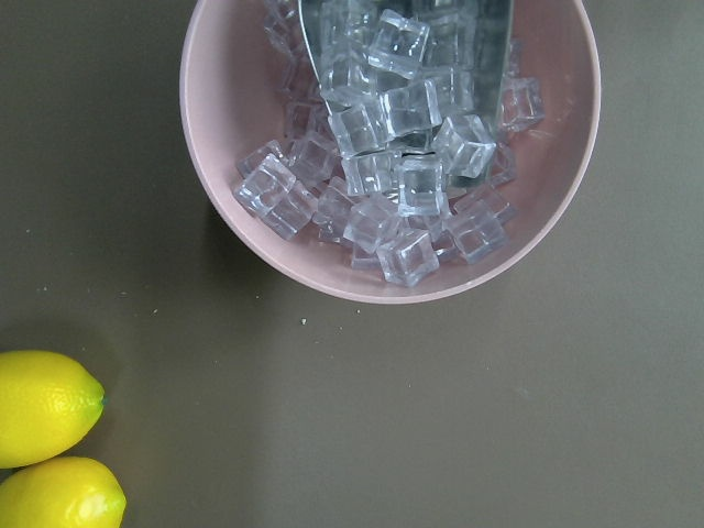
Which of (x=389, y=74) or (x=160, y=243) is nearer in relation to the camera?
(x=389, y=74)

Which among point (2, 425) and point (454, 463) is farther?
point (454, 463)

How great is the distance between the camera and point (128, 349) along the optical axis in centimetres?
33.8

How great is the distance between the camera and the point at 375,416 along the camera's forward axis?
0.345 meters

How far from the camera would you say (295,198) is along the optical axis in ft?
0.910

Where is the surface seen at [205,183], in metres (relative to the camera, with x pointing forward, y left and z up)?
(0.239, 0.070, 0.037)

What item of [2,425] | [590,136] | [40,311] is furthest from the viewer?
[40,311]

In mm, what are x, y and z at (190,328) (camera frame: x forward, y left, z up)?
(338, 108, -44)

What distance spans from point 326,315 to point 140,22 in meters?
0.225

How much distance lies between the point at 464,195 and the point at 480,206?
1.4 cm

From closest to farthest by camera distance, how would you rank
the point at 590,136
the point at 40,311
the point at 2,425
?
1. the point at 590,136
2. the point at 2,425
3. the point at 40,311

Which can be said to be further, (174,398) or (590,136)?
(174,398)

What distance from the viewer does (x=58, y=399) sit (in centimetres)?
29.2

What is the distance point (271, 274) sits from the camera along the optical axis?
0.338 m

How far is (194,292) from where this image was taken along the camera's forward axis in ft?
1.106

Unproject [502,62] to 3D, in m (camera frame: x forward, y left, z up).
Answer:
(0.242, -0.071, 0.095)

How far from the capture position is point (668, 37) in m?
0.337

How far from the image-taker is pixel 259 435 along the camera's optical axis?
34.3 centimetres

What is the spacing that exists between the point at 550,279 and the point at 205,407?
0.248m

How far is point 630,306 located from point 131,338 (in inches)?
13.25

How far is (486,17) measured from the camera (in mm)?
245

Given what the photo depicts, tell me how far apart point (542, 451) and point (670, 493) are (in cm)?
9.7

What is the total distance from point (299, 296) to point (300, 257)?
0.071m
